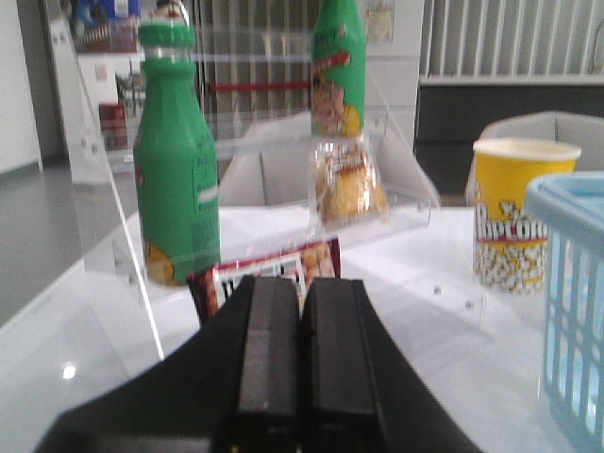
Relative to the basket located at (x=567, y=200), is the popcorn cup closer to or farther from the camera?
Farther.
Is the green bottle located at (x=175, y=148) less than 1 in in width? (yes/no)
No.
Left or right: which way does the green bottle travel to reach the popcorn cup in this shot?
Right.
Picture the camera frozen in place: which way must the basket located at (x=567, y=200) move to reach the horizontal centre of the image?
Left.
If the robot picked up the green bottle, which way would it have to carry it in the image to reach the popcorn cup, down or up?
Down.
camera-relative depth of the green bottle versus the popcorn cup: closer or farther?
Closer.
